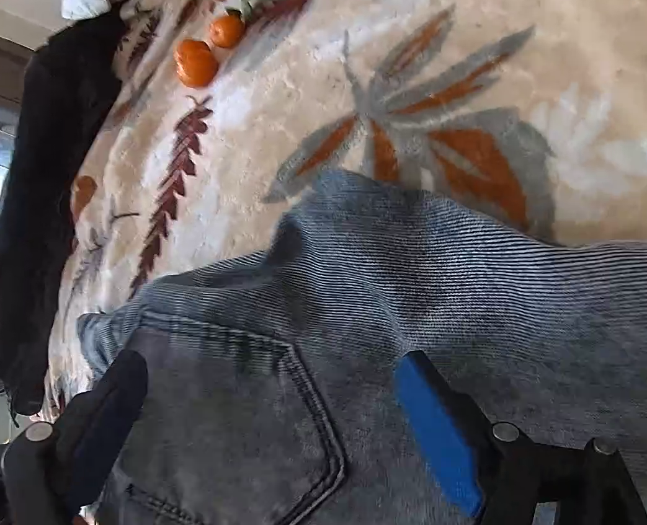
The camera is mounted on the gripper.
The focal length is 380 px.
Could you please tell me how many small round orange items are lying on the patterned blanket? There are two small round orange items on the blanket.
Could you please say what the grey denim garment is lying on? The grey denim garment is lying on a beige blanket with a leaf pattern.
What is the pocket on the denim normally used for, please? Holding small personal items.
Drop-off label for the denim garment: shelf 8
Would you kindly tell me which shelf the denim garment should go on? The denim garment should go on shelf 8.
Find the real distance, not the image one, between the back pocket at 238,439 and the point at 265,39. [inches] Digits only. 11.3
